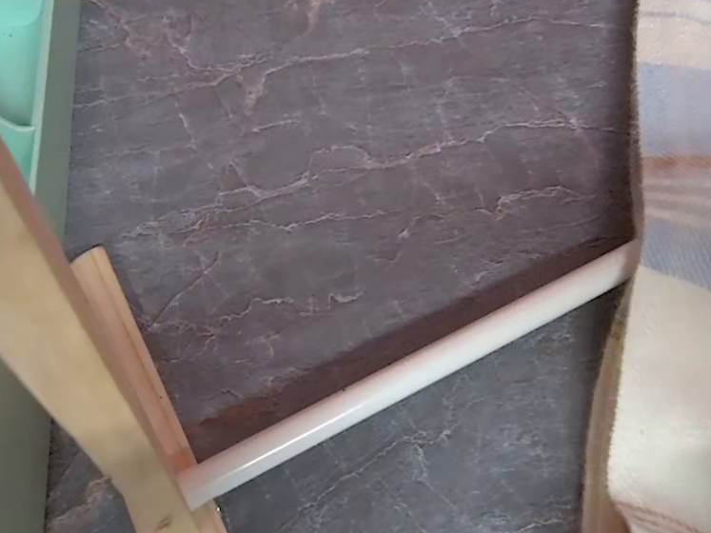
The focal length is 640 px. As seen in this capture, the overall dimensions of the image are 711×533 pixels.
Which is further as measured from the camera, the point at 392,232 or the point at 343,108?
the point at 343,108

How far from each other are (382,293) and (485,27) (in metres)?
0.175

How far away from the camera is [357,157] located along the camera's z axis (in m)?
0.328

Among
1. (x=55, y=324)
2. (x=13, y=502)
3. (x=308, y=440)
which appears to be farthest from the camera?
(x=308, y=440)

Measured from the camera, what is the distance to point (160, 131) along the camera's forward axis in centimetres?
32.2

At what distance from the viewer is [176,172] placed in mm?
310

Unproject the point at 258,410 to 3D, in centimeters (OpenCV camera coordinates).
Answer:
(-4.1, 5.6, 25.8)

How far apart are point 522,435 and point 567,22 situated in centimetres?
23.5

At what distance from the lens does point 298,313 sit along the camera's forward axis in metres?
0.282

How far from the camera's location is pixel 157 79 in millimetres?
339

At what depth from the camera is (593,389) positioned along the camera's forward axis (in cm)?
28.4

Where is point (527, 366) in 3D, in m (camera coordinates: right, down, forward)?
(0.071, 0.041, 0.284)

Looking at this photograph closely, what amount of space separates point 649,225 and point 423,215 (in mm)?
95

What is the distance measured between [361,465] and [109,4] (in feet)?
0.922

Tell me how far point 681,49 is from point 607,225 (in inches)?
4.19

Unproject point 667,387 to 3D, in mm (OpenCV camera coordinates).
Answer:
(118, 45, 266)

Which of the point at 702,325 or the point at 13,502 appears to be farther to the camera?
the point at 702,325

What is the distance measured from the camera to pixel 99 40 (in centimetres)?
34.9

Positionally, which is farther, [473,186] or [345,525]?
[473,186]

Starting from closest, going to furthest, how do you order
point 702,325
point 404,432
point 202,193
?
point 404,432, point 702,325, point 202,193

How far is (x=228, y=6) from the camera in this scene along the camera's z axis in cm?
37.1

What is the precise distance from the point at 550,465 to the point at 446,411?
44 millimetres

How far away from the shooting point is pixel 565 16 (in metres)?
0.396
